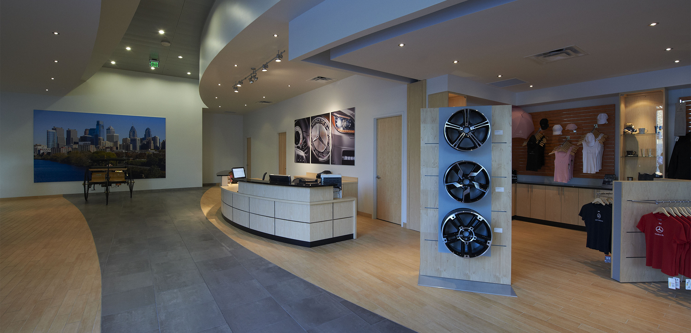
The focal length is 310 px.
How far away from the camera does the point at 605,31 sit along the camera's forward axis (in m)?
3.32

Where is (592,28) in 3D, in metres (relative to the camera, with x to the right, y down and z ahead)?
(2.62, -1.46, 3.24)

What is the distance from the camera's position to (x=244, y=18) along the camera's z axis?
446 centimetres

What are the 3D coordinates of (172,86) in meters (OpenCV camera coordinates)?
(-6.44, -2.98, 11.41)

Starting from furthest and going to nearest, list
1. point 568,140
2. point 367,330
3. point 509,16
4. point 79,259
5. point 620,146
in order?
point 568,140
point 620,146
point 79,259
point 509,16
point 367,330

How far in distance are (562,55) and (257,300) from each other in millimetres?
4890

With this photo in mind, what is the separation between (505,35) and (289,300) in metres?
3.72

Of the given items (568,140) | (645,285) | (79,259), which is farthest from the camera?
(568,140)

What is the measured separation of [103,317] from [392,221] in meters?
5.07

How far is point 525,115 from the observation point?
697 cm

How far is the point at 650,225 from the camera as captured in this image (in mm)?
3410

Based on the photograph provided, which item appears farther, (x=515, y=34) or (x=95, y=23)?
(x=95, y=23)

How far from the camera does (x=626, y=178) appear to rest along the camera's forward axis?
5504 mm

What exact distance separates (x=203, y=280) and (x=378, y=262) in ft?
7.20

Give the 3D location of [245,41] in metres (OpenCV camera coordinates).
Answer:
(-1.62, -2.02, 4.95)

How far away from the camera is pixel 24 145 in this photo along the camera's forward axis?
947cm

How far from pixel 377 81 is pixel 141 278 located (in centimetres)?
551

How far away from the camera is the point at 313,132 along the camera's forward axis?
29.4ft

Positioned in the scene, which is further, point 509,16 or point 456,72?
point 456,72

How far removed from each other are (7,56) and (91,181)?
4.01 meters

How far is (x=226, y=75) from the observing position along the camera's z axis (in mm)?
7125

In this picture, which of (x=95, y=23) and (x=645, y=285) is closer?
(x=645, y=285)

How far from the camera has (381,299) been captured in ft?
10.2
